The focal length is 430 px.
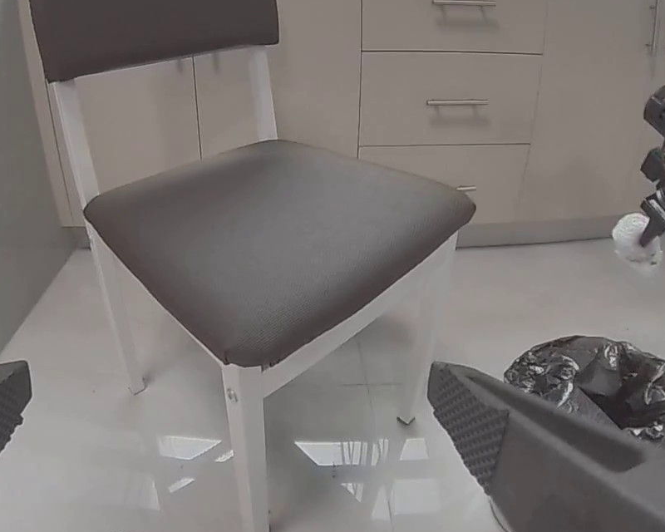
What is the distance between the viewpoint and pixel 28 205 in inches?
33.28

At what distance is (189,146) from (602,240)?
1.288m

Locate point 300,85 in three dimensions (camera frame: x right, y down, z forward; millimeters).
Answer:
(-61, -396, 899)

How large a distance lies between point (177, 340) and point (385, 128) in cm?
67.3

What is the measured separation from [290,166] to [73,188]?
2.339 ft

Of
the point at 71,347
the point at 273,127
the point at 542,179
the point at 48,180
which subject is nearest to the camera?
the point at 273,127

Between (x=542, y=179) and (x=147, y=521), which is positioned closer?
(x=147, y=521)

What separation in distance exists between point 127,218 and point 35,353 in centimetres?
57.7

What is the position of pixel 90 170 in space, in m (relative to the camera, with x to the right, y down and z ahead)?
(-0.326, -0.120, 0.511)

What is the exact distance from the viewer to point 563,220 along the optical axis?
50.23 inches

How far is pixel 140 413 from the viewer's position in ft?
2.436

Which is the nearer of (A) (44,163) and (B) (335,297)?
(B) (335,297)

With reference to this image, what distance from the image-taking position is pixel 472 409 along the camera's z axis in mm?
97

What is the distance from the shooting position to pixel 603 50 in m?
0.937

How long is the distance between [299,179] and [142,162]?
584 mm

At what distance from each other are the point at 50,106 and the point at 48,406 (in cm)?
69.2

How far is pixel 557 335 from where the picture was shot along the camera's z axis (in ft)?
3.278

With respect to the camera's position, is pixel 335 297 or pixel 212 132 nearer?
pixel 335 297

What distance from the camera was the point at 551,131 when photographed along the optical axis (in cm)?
104.6

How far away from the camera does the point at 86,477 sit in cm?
61.6

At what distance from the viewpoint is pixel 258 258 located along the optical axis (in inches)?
15.90

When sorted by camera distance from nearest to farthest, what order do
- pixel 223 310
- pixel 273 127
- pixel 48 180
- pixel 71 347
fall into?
1. pixel 223 310
2. pixel 273 127
3. pixel 71 347
4. pixel 48 180

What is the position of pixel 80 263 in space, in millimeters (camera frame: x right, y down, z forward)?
(-695, 20, 1078)
